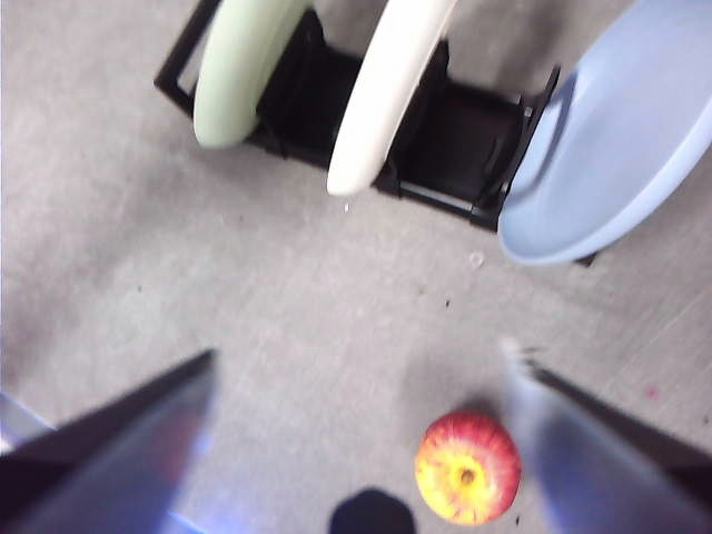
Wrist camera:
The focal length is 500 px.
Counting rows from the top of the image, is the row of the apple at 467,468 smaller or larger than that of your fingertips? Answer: larger
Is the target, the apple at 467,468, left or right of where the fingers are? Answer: right
